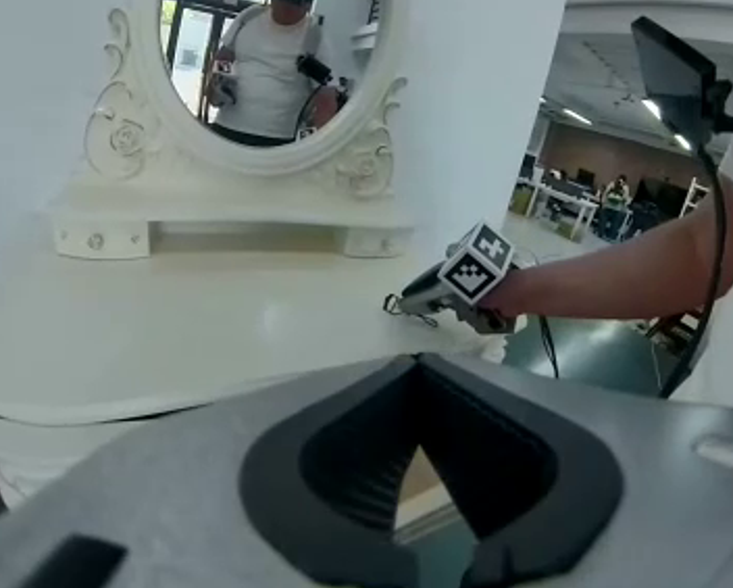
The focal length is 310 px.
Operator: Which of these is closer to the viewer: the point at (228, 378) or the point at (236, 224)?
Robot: the point at (228, 378)
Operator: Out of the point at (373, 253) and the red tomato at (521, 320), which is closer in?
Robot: no red tomato in view
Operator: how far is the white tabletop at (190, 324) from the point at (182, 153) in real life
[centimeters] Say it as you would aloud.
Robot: thirty-four centimetres
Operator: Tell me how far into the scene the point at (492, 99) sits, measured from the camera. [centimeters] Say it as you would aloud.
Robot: seventy-seven centimetres
